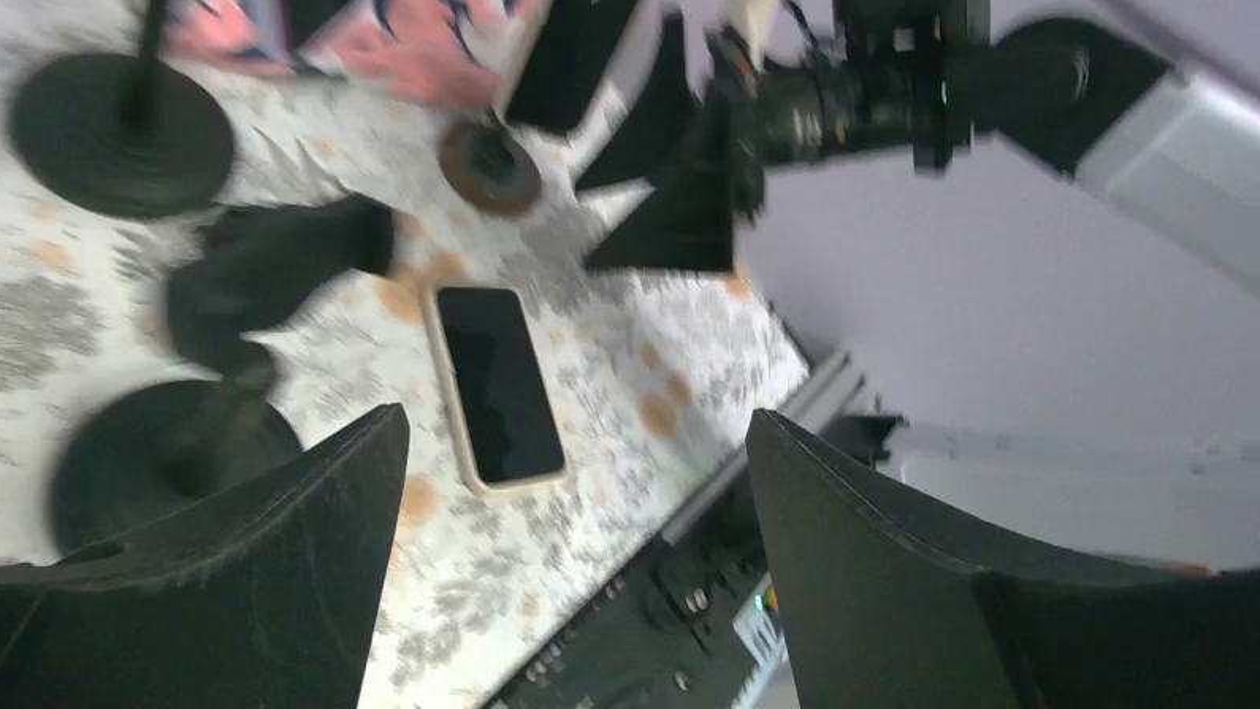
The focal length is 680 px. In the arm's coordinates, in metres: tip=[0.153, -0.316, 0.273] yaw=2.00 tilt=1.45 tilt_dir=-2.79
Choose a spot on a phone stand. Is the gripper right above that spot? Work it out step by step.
Phone stand: pixel (119, 129)
Spot straight below the gripper: (285, 604)
Error right in the picture ~ -0.148 m
Error up in the picture ~ 0.230 m
Picture right, in the arm's axes = (cos(yaw), sin(yaw)) = (cos(2.00), sin(2.00)) = (-0.416, 0.909)
Picture up, in the arm's axes = (-sin(yaw), cos(yaw)) = (-0.909, -0.416)
Move = error right * picture right + error up * picture up = -0.148 * (-0.416, 0.909) + 0.230 * (-0.909, -0.416) = (-0.148, -0.230) m
Target = tip + move = (0.153, -0.316) + (-0.148, -0.230) = (0.005, -0.546) m
Length of the move = sqrt((-0.148)**2 + (-0.230)**2) = 0.274 m
Lined up (within 0.02 m)? 0.274 >= 0.02, so no
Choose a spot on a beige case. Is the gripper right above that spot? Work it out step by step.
Beige case: pixel (515, 487)
Spot straight below the gripper: (285, 604)
Error right in the picture ~ 0.122 m
Error up in the picture ~ 0.083 m
Picture right, in the arm's axes = (cos(yaw), sin(yaw)) = (cos(2.00), sin(2.00)) = (-0.416, 0.909)
Picture up, in the arm's axes = (-sin(yaw), cos(yaw)) = (-0.909, -0.416)
Move = error right * picture right + error up * picture up = 0.122 * (-0.416, 0.909) + 0.083 * (-0.909, -0.416) = (-0.126, 0.076) m
Target = tip + move = (0.153, -0.316) + (-0.126, 0.076) = (0.027, -0.240) m
Length of the move = sqrt((-0.126)**2 + 0.076**2) = 0.147 m
Lined up (within 0.02 m)? 0.147 >= 0.02, so no
